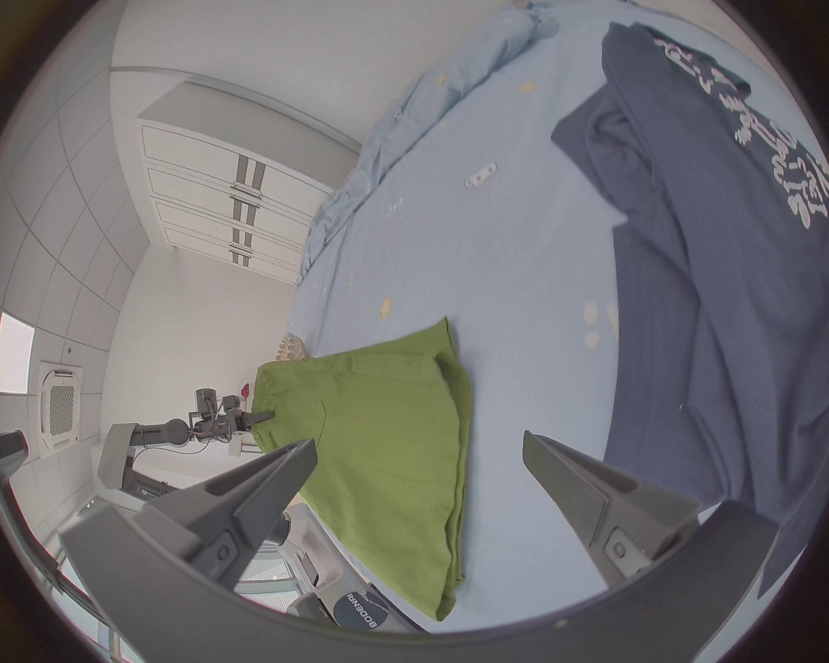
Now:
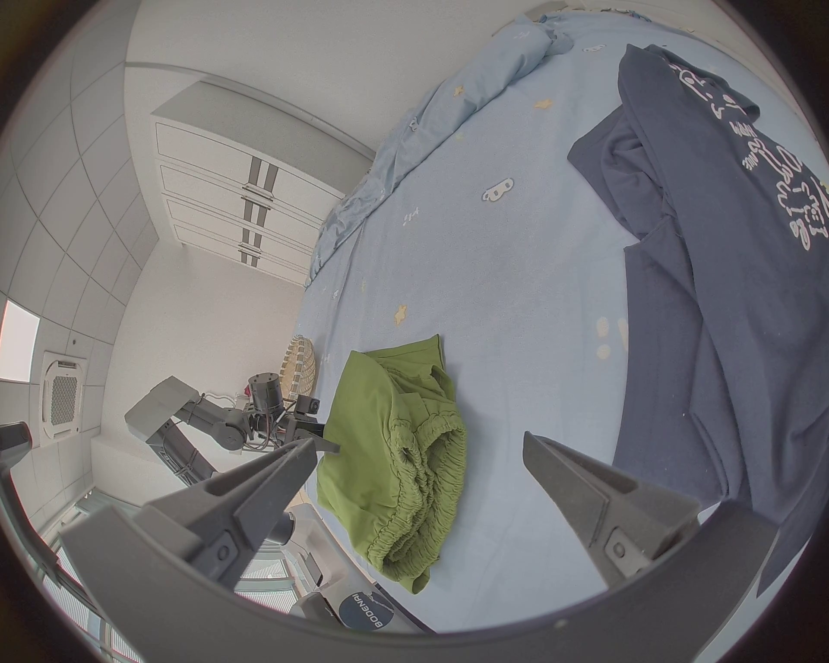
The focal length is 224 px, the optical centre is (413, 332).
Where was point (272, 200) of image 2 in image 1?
[260, 199]
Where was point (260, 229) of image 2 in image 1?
[250, 228]
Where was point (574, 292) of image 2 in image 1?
[559, 276]
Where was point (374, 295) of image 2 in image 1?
[360, 289]
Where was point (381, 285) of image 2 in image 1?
[367, 278]
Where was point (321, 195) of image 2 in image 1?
[310, 191]
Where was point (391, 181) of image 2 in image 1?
[377, 172]
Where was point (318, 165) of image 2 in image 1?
[306, 161]
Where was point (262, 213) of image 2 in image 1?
[251, 212]
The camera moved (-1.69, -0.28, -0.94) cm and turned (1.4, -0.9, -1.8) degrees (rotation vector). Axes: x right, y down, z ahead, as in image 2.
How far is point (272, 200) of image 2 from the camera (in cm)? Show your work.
Match in image 1: (260, 199)
Lens distortion: too large to triangulate
Depth ≈ 129.6 cm
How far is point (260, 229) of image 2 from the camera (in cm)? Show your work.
Match in image 1: (250, 228)
Lens distortion: too large to triangulate
Depth ≈ 157.8 cm
